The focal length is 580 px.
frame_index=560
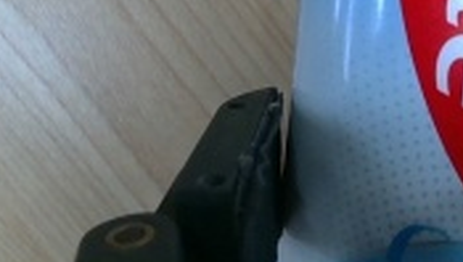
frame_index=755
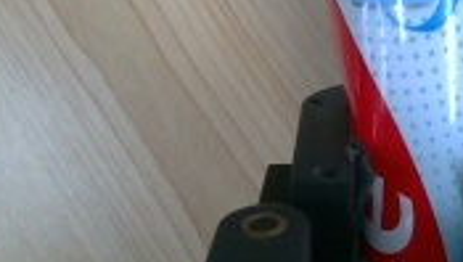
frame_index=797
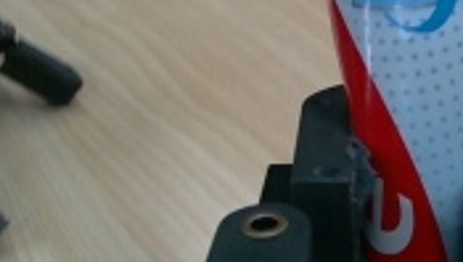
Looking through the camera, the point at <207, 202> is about 278 mm away.
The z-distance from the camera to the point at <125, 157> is 311 mm.
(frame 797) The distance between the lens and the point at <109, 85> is 359 mm.
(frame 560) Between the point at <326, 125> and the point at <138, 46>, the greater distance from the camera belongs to the point at <138, 46>.
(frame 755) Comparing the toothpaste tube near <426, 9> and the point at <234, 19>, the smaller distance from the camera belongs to the toothpaste tube near <426, 9>.
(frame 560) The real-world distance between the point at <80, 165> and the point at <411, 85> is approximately 78 mm.
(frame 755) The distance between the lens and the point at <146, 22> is 166 mm.
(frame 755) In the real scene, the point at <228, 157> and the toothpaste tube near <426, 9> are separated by 96 mm, point to point.
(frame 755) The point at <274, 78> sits 158 mm from the camera.
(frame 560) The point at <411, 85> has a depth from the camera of 73 mm.
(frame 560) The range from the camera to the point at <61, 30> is 122 mm.
